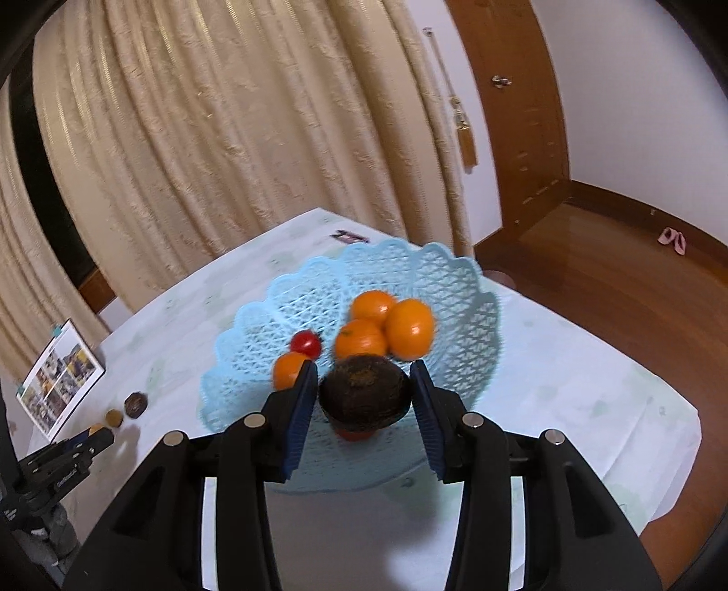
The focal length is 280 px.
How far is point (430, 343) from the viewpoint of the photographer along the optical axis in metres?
0.189

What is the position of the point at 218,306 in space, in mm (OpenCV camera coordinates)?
(-222, 13, 396)

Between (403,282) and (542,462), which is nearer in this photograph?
(542,462)

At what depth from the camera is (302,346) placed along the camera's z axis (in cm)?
22.4

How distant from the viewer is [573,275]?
3.786 ft

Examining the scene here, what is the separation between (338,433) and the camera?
0.167 metres

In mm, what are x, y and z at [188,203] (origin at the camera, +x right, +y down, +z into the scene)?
(-437, -239, 579)

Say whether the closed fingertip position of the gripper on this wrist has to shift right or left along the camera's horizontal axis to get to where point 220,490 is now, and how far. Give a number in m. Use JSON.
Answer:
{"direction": "left", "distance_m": 0.033}

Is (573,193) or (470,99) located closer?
(470,99)

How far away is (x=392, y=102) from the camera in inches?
27.51

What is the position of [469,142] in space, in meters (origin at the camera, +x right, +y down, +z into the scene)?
(0.473, -0.682, 1.019)

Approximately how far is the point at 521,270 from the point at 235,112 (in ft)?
4.797

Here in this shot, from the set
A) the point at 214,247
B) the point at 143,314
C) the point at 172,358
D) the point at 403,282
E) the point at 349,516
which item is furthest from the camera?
the point at 214,247

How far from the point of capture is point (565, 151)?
1489 mm

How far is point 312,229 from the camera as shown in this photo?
0.506 meters

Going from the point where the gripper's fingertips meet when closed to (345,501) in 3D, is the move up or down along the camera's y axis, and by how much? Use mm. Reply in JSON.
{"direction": "down", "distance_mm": 85}

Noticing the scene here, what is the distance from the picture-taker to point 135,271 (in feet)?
2.061

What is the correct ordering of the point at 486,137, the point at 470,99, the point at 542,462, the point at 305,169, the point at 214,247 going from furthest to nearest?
the point at 486,137, the point at 470,99, the point at 305,169, the point at 214,247, the point at 542,462

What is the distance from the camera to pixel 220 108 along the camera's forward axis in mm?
508

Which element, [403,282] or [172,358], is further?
[172,358]

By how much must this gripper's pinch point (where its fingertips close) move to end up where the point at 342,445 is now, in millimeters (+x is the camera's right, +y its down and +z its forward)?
(-13, 57, 32)

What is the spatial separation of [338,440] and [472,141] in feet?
4.162

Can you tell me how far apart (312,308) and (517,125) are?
1620 millimetres

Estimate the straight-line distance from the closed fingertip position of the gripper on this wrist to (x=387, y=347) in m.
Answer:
0.069

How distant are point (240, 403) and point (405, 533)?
0.143m

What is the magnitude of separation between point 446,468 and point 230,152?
2.485 feet

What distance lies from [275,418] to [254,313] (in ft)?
0.592
